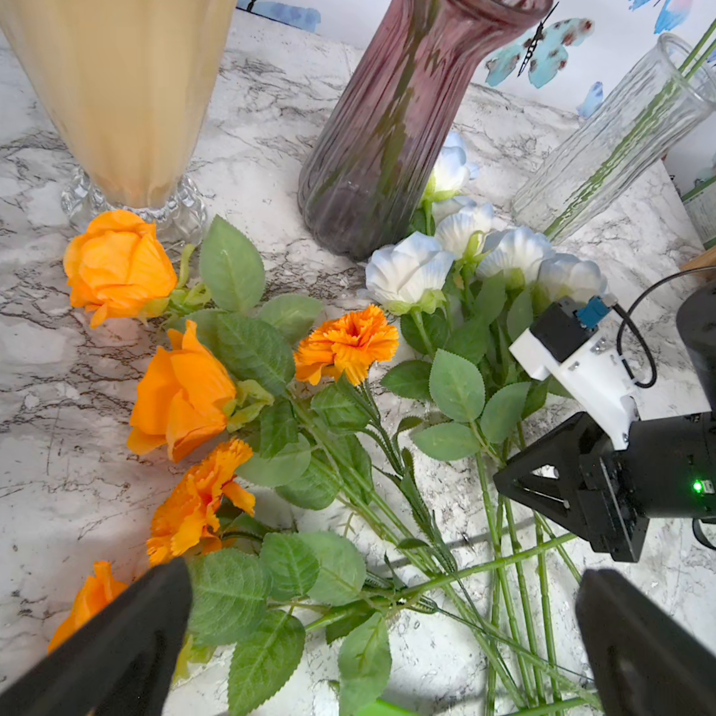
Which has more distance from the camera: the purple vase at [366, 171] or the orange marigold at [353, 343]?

The purple vase.

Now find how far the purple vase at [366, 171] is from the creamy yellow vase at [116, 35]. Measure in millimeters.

167 millimeters.

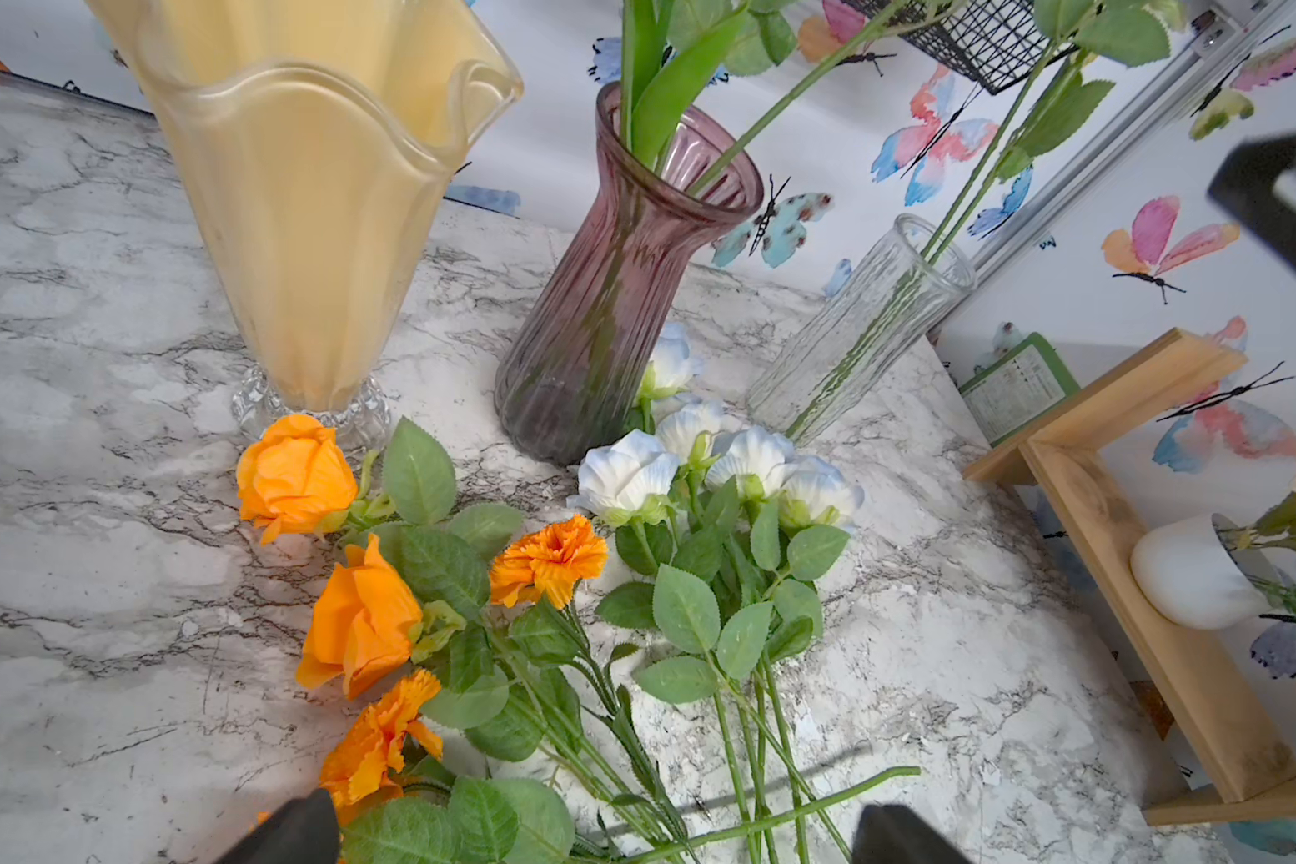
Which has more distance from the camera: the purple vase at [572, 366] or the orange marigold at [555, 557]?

The purple vase.

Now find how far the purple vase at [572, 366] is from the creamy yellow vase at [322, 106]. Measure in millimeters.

206 millimeters.

